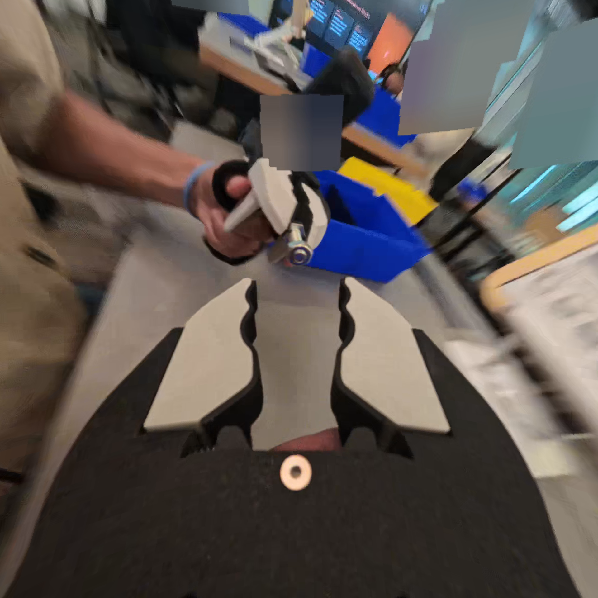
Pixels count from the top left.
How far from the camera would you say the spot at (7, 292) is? Along the camera's viewing axis, the spot at (7, 292) is 224 millimetres out.
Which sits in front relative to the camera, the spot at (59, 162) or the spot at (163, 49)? In the comparison between the spot at (59, 162) and the spot at (163, 49), the closer to the camera is the spot at (59, 162).
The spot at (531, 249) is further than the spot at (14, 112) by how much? The spot at (531, 249) sits deeper in the scene than the spot at (14, 112), by 1906 millimetres.
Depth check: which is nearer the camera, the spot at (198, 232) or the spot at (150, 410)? The spot at (198, 232) and the spot at (150, 410) differ in depth, and the closer of them is the spot at (150, 410).
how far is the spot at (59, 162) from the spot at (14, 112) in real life The spot at (14, 112) and the spot at (59, 162) sit about 50 millimetres from each other.
